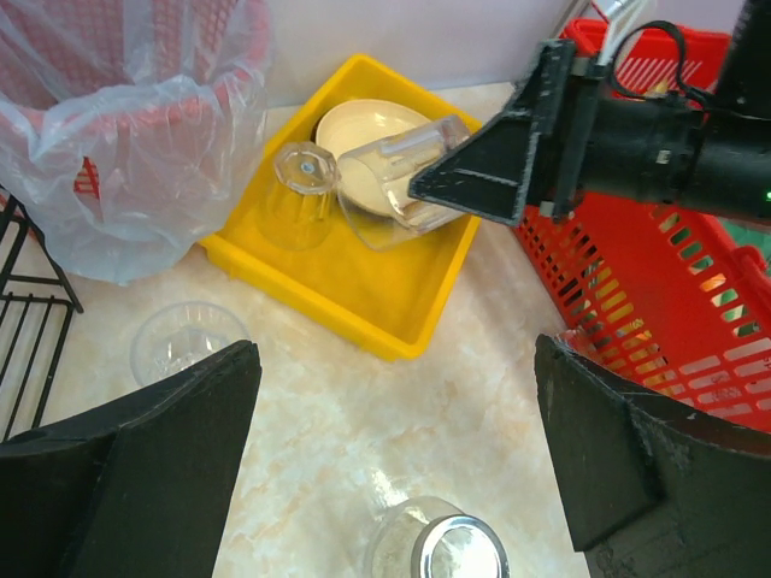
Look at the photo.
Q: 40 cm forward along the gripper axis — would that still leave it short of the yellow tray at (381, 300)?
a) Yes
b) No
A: b
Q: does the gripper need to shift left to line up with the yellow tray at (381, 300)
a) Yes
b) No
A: a
